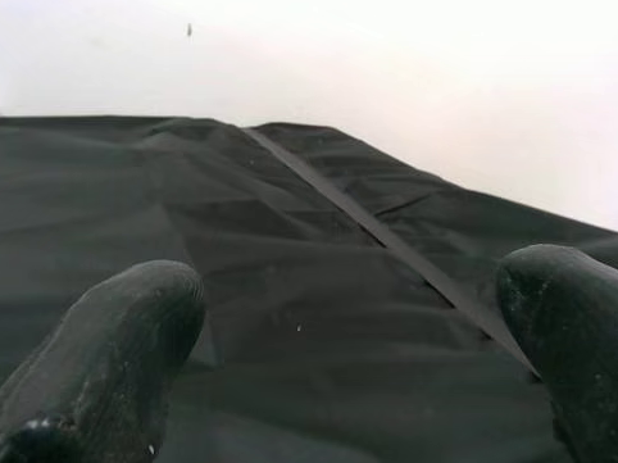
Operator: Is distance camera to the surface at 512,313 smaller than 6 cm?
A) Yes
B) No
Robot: B
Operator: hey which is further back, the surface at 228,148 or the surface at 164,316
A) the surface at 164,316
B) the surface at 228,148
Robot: B
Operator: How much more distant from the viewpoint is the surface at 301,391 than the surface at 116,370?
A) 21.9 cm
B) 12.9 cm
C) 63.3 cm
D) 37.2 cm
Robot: B
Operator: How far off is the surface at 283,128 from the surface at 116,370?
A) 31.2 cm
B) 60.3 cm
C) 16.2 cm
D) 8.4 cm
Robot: B
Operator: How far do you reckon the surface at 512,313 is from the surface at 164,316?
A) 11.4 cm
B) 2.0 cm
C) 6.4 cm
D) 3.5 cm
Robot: C
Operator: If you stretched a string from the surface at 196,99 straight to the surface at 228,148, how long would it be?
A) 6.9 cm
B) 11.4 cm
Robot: B
